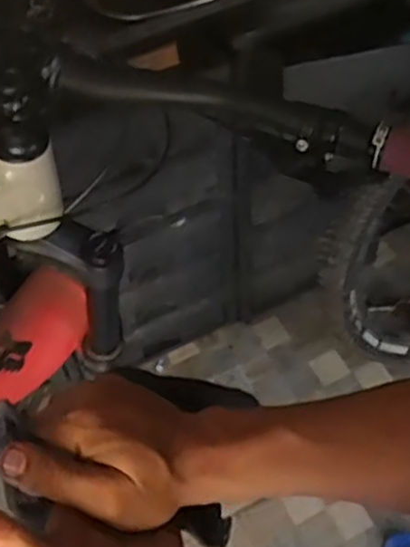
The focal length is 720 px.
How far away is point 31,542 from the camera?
0.378 m

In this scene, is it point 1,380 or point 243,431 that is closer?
point 243,431

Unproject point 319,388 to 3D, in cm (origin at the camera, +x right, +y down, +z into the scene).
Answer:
(24.2, 24.2, 159.8)

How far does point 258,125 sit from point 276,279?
1.070m

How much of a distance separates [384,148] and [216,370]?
47.14 inches

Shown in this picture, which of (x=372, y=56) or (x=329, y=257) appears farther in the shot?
(x=329, y=257)

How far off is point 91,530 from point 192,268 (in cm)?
104.2

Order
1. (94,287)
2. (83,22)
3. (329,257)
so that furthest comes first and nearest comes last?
(329,257) > (83,22) > (94,287)

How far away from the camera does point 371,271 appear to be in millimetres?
1703

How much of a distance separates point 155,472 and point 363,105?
846 mm

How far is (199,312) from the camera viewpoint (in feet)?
5.206

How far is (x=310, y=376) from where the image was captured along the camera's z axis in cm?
161.4

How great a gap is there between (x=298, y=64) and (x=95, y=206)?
40.8 centimetres

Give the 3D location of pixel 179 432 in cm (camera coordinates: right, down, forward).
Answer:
(-1.6, 9.6, 45.9)

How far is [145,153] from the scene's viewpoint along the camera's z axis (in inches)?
44.23

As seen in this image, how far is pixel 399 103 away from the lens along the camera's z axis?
3.708ft

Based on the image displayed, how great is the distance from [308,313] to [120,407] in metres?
1.220

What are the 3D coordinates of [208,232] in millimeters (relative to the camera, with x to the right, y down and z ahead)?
(7, -80, 1384)

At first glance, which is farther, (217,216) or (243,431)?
(217,216)

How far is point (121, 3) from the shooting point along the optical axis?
95.1 centimetres

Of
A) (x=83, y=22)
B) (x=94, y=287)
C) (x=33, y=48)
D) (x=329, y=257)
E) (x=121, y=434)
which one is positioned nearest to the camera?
(x=121, y=434)

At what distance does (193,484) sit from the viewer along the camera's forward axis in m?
0.447

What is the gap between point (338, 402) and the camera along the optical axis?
471 millimetres
